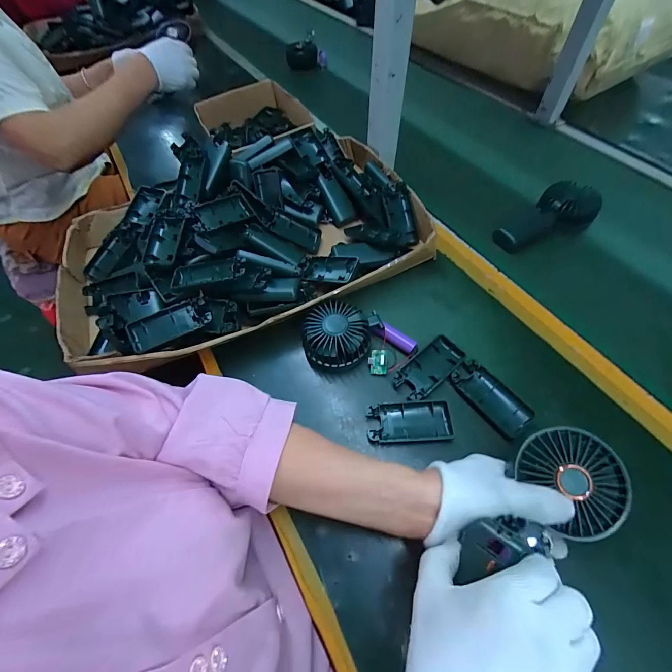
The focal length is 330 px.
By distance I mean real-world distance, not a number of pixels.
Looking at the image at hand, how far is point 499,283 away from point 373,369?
23.2cm

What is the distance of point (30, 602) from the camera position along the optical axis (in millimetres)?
154

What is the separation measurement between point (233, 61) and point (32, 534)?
115.0 centimetres

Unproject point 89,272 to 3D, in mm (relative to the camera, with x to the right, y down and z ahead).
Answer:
(-382, -98, 513)

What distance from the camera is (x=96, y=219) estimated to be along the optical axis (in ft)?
1.73

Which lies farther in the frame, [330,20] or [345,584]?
[330,20]

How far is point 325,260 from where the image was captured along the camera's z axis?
0.48m

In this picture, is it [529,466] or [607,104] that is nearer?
[529,466]

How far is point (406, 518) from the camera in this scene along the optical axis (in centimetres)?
26.8

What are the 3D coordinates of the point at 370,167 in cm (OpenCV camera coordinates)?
(6.0, -28.9, 57.0)

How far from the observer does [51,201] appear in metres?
0.75

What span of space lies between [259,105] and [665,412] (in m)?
0.84

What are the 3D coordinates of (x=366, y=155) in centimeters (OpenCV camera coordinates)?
(5.3, -31.5, 57.8)

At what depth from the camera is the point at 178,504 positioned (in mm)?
242

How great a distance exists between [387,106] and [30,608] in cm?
67.4

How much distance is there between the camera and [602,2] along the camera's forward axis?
565mm

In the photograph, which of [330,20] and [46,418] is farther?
[330,20]

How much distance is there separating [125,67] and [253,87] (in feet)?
1.10

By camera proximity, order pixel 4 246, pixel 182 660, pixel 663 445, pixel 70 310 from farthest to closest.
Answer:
1. pixel 4 246
2. pixel 70 310
3. pixel 663 445
4. pixel 182 660

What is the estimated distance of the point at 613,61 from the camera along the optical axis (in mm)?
649

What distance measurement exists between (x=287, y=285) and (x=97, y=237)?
347 mm

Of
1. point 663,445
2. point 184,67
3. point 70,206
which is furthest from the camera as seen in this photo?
point 70,206

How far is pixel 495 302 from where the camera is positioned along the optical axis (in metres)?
0.46
